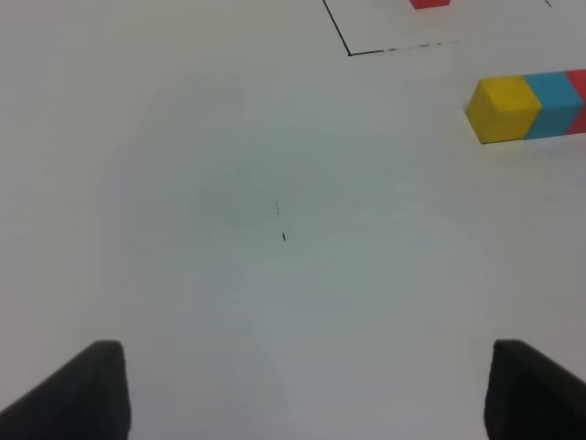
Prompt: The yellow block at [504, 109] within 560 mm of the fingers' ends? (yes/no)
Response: Yes

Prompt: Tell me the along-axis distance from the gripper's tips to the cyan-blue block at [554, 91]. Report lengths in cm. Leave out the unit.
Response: 36.1

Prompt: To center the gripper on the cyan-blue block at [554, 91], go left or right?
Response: right

